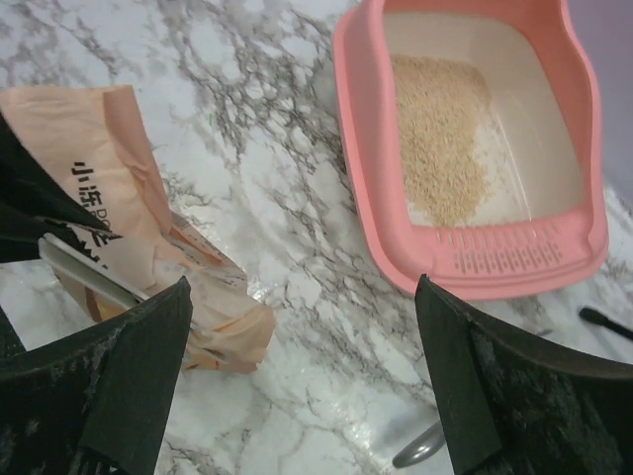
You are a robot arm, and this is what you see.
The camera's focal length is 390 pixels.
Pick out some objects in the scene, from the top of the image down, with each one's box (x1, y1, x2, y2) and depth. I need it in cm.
pink litter box: [333, 0, 608, 300]; 40.3 cm
metal spoon: [393, 422, 446, 468]; 36.0 cm

